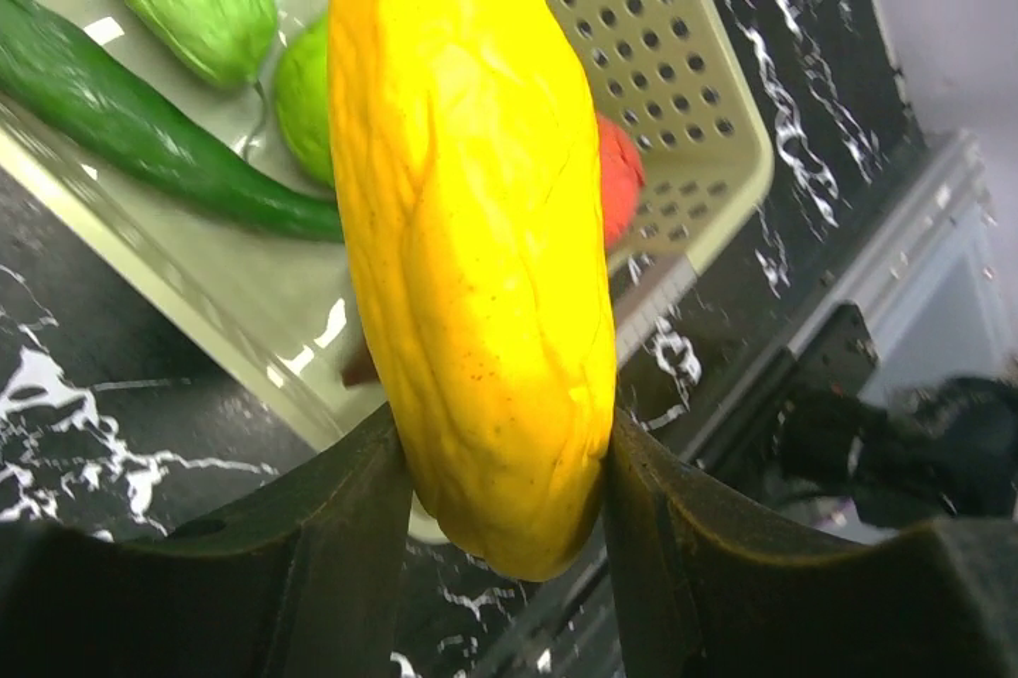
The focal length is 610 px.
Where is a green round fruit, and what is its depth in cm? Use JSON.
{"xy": [303, 116], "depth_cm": 19.4}
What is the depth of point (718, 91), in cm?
24.5
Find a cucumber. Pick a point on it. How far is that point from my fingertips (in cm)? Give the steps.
Where the fingertips would meet: at (505, 418), depth ≈ 14.9 cm
Cucumber: at (20, 45), depth ≈ 16.5 cm
Forward = object depth - fingertip depth = 16.5 - 14.9 = 1.6 cm
Right of the fingertips ≈ -13.3 cm
Down from the fingertips ≈ -10.0 cm
Total distance = sqrt(forward^2 + right^2 + down^2) = sqrt(1.6^2 + (-13.3)^2 + (-10.0)^2) = 16.7 cm
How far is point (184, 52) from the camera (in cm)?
18.3
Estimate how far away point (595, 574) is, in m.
0.36
